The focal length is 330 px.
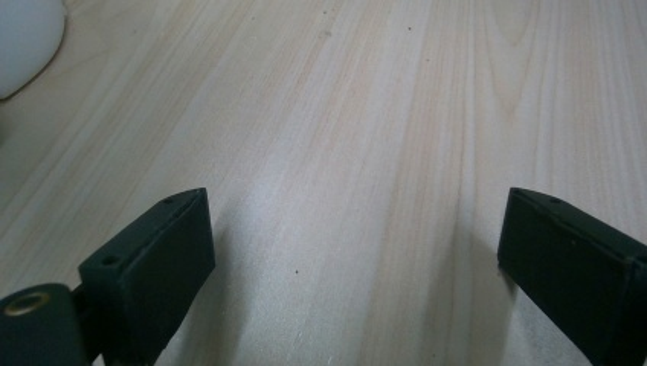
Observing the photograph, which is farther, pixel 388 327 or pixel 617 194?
pixel 617 194

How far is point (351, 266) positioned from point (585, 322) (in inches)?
2.15

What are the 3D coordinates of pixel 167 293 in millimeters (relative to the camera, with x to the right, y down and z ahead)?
(-32, 22, 67)

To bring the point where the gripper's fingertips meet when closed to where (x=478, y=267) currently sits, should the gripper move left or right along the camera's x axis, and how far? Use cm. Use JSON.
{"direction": "right", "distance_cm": 3.6}

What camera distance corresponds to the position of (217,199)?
108mm

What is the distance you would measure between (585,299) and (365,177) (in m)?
0.066

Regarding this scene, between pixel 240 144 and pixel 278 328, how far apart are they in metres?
0.063

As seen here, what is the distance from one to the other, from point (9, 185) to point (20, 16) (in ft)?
0.205

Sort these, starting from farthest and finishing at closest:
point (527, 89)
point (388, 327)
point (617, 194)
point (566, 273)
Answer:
1. point (527, 89)
2. point (617, 194)
3. point (388, 327)
4. point (566, 273)

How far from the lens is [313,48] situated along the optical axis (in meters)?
0.142

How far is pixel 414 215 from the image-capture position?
0.106 meters

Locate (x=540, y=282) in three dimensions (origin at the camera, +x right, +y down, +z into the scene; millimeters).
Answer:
(49, 23, 74)

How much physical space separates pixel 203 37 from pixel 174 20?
0.062 ft

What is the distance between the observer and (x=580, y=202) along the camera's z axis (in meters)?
0.109

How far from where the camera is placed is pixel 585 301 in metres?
0.064

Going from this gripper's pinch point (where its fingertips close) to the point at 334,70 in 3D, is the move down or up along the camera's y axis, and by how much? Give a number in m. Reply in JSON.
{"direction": "up", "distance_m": 0.054}

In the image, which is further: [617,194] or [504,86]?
[504,86]

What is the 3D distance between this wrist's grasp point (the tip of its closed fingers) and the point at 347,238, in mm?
15

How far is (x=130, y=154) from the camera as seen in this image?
116 millimetres

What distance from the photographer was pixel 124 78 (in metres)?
0.133

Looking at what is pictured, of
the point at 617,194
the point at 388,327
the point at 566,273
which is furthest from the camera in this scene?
the point at 617,194

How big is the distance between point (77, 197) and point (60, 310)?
0.237 ft

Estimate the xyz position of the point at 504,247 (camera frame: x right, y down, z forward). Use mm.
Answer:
(50, 18, 91)

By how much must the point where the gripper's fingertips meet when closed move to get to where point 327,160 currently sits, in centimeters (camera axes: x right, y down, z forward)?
(-0.8, -1.5, 0.2)

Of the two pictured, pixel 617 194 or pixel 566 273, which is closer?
pixel 566 273

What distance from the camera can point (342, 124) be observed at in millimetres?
123

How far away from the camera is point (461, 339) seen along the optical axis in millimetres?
89
